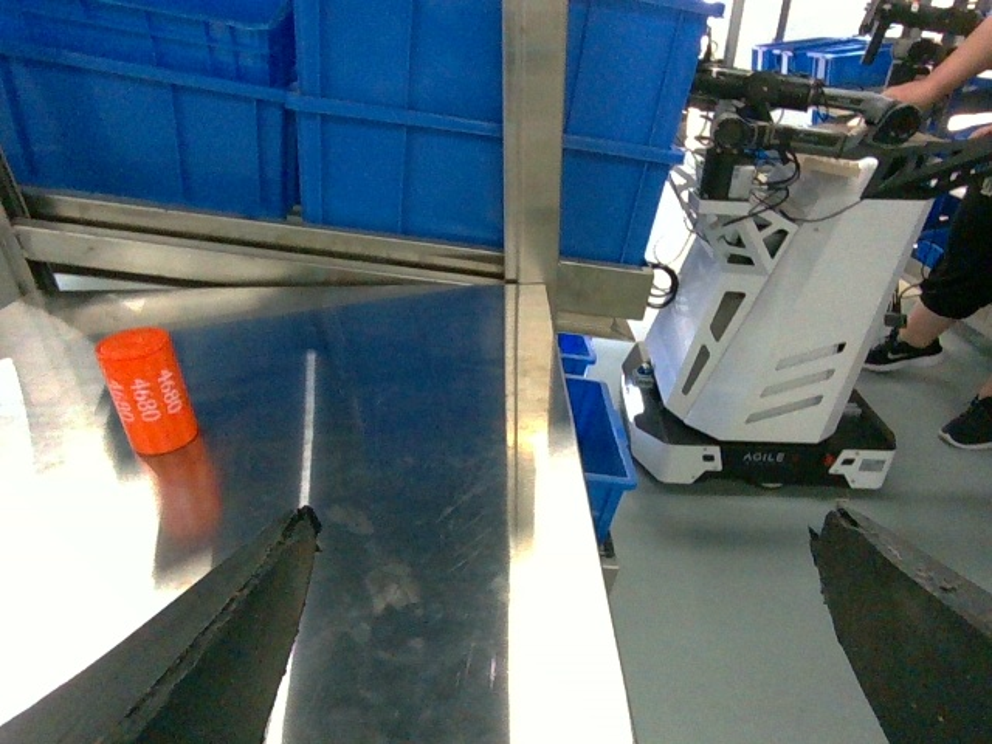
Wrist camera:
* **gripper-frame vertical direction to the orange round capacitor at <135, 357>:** down
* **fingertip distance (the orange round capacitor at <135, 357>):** 16 inches
